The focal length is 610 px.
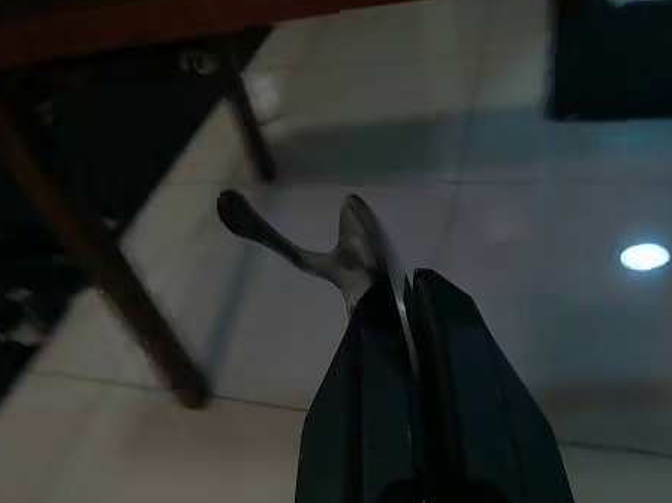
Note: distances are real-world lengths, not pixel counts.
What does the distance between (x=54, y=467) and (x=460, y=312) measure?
0.947 metres

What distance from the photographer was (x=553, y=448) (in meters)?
0.073

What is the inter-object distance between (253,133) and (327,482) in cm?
121.6

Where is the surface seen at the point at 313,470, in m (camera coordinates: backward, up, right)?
(-0.071, -0.025, -0.003)

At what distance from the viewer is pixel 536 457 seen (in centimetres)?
7.1

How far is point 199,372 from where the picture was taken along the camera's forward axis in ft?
3.035

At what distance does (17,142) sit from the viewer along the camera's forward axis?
614 millimetres

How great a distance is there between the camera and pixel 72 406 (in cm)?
95.1

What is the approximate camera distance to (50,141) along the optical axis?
0.648 meters

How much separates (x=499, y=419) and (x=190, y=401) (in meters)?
0.885

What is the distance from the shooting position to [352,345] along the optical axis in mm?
87

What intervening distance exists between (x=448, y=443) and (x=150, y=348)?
81.5 cm

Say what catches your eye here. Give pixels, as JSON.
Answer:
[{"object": "metal utensil", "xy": [310, 249]}, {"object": "floor", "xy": [639, 358]}]

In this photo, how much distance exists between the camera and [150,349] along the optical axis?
0.837 meters

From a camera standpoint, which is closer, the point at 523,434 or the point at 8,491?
the point at 523,434

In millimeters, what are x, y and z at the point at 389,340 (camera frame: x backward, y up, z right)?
(-86, -12, 8)
